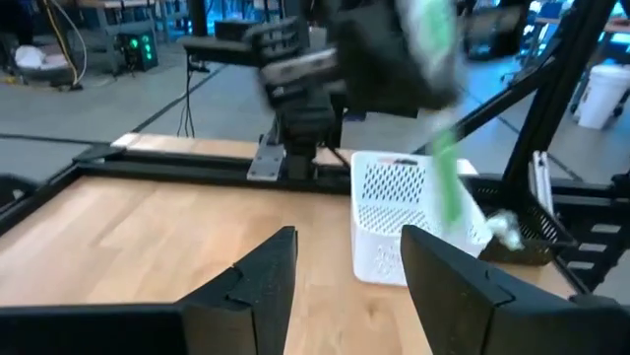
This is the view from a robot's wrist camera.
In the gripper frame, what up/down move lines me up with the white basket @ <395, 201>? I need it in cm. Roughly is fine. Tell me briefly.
It's 15 cm down.

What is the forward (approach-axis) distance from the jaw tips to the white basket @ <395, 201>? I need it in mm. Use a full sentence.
The approach depth from the fingertips to the white basket @ <395, 201> is about 375 mm.

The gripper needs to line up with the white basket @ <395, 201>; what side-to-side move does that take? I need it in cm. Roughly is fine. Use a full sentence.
To be in line with the white basket @ <395, 201>, the fingertips should slide 11 cm to the right.

